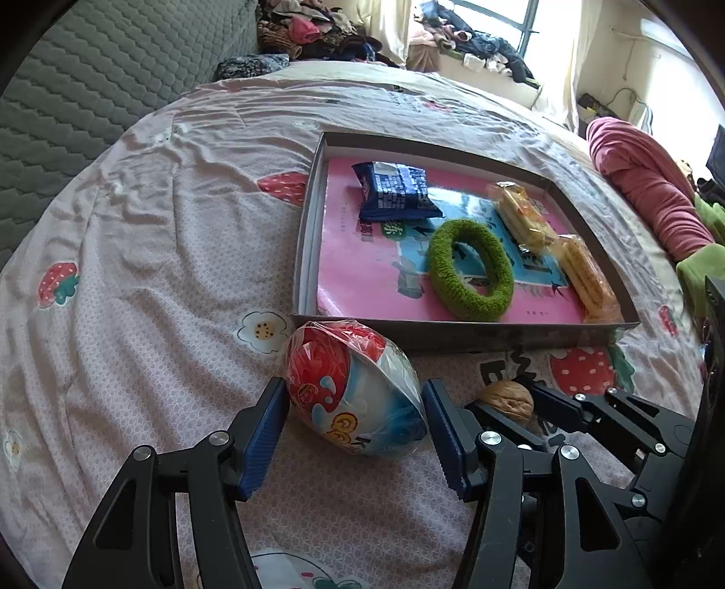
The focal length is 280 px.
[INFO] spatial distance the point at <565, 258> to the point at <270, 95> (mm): 547
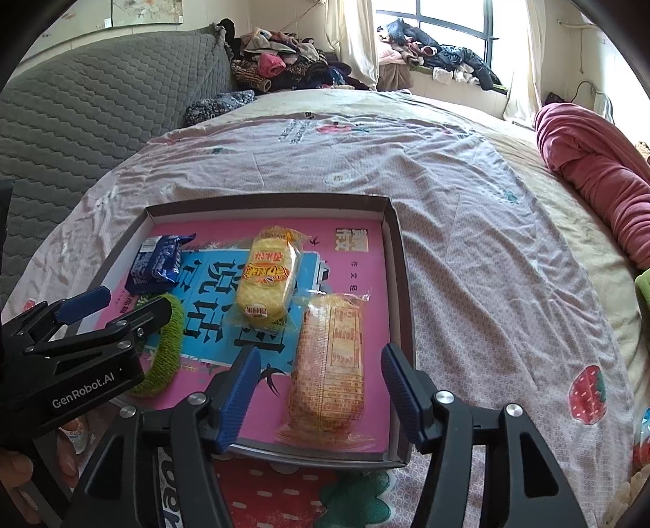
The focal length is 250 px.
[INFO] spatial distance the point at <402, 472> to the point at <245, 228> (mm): 258
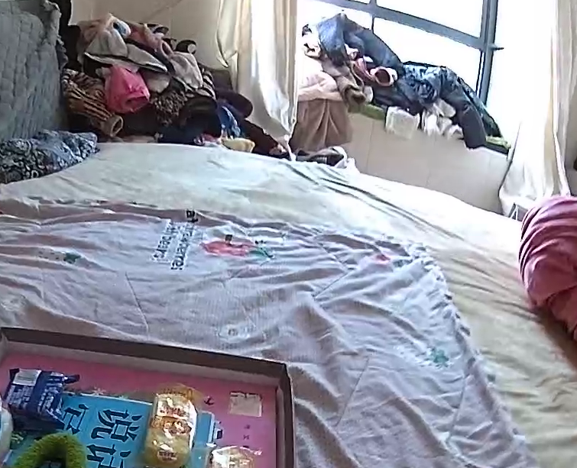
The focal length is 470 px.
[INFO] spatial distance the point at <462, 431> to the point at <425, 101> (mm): 2605
